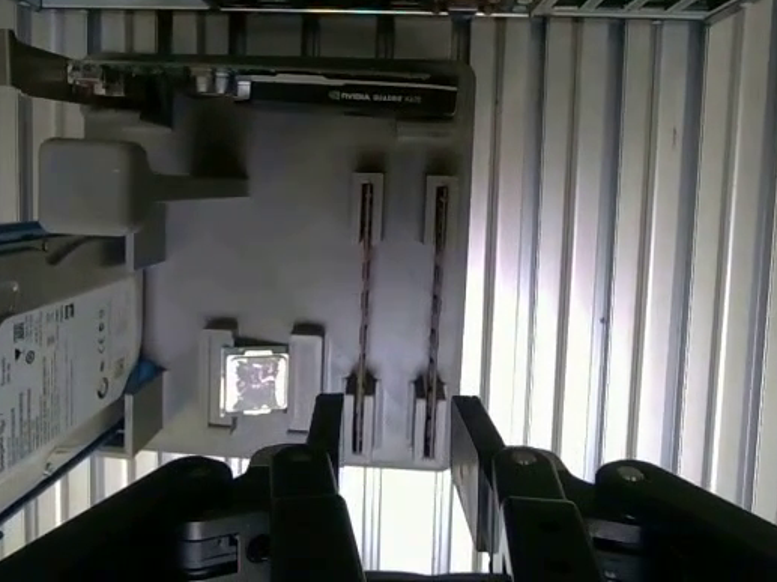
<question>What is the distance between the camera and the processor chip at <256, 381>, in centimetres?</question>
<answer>Roughly 31.1 cm from the viewpoint.</answer>
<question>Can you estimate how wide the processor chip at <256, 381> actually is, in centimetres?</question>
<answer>roughly 3.5 cm</answer>
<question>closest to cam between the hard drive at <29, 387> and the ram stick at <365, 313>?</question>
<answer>Closer: the hard drive</answer>
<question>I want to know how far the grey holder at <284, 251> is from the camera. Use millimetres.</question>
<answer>The camera is 312 mm from the grey holder at <284, 251>.</answer>
